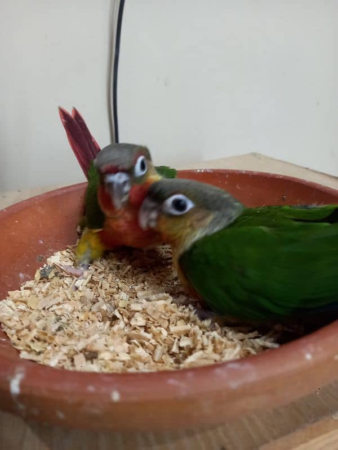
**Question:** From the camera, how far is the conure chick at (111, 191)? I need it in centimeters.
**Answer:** The depth is 41.5 cm.

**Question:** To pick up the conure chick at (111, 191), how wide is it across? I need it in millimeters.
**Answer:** Something like 67 mm.

